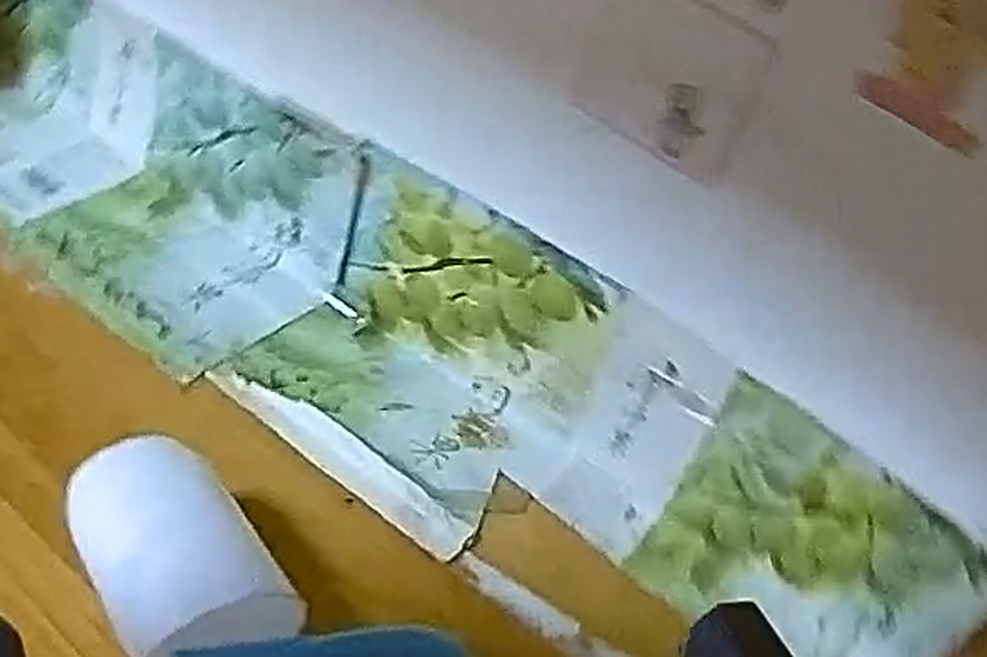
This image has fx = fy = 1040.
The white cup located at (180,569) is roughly 61 mm across.
